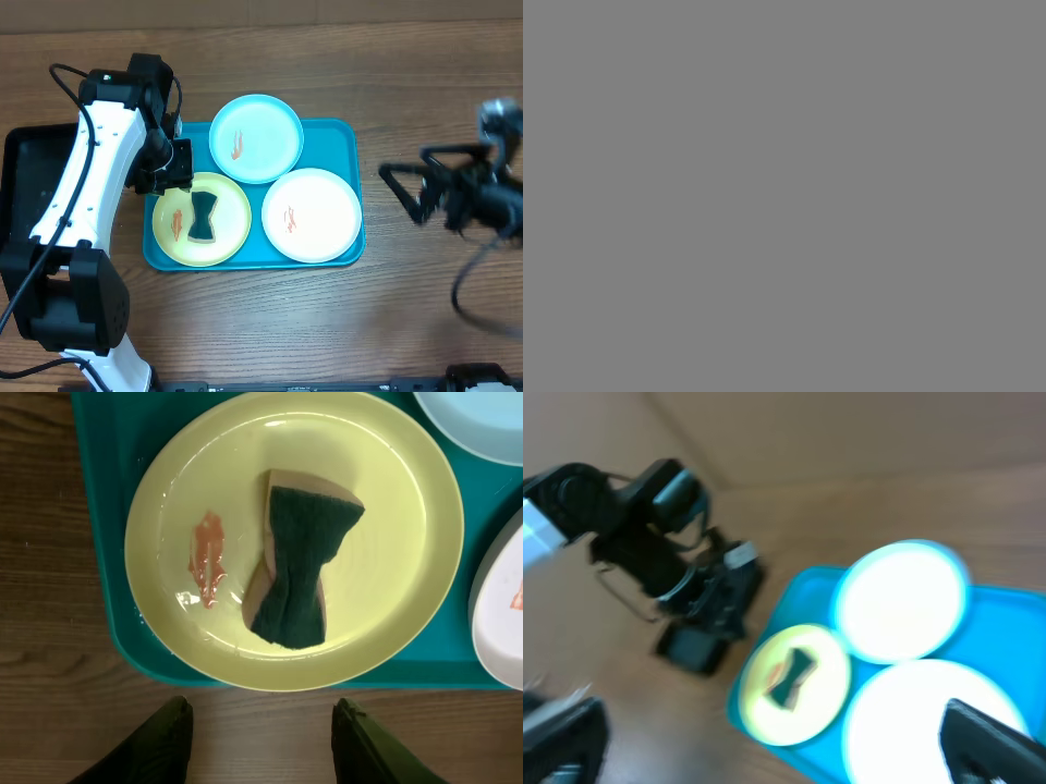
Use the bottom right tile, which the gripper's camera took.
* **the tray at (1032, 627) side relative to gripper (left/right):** right
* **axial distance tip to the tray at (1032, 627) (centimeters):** 27.4
